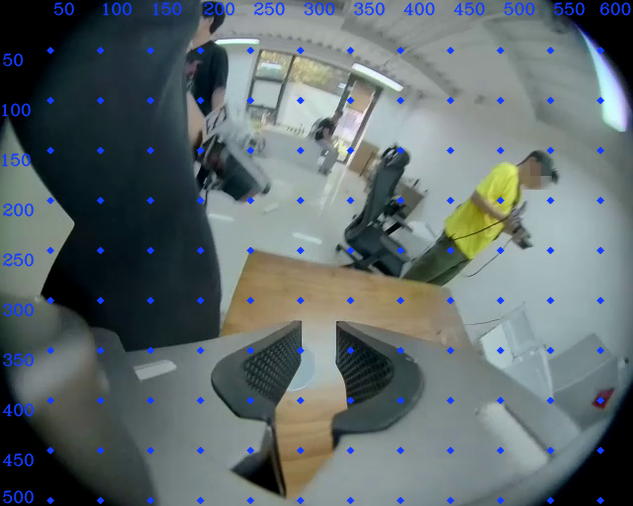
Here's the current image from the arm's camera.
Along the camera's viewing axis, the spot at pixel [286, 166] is 9.4 feet out.
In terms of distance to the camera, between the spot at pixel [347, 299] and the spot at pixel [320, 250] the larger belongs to the spot at pixel [320, 250].
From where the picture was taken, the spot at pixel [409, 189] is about 7.6 feet away.
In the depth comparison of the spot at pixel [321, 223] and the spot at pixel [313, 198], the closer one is the spot at pixel [321, 223].
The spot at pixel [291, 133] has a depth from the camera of 8.9 feet.
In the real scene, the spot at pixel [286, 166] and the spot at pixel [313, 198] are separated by 4.0 feet, point to point.
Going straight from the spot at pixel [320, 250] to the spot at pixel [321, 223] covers 1.5 feet.
